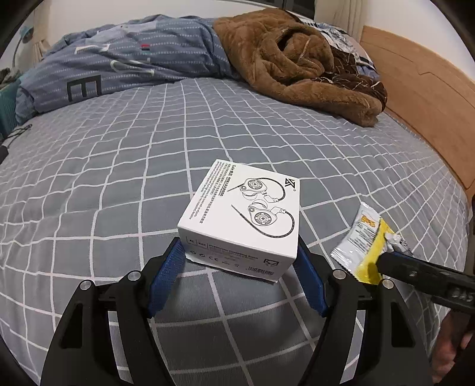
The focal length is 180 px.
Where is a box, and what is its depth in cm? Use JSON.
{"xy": [238, 224], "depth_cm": 10.3}
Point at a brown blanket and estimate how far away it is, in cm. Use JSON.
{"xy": [282, 56], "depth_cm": 42.1}
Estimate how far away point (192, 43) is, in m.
0.46
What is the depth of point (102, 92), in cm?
42.2
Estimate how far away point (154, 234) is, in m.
0.14
